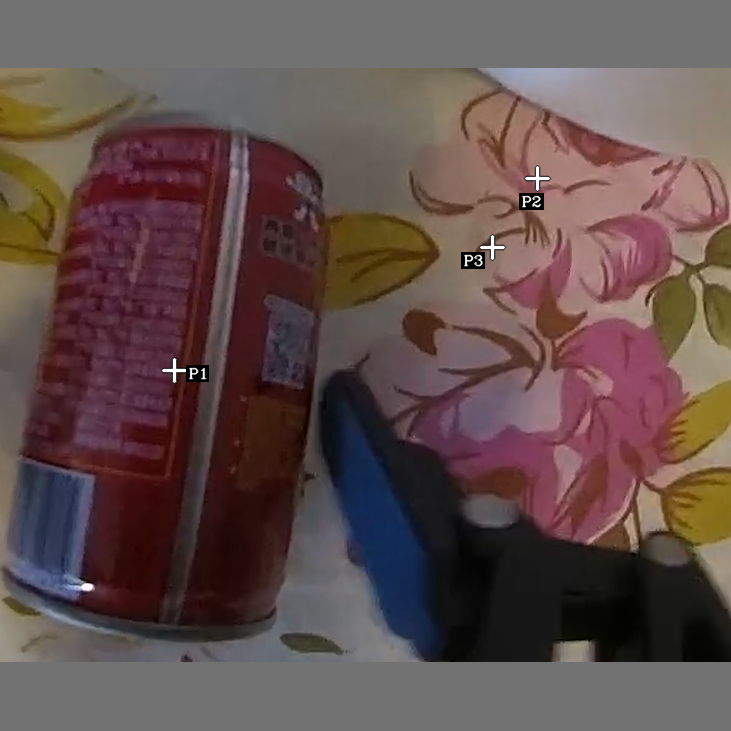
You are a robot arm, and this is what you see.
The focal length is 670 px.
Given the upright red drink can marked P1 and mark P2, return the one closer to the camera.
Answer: The upright red drink can marked P1.
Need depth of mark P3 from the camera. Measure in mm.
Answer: 157 mm.
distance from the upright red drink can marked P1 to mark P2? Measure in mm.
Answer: 109 mm.
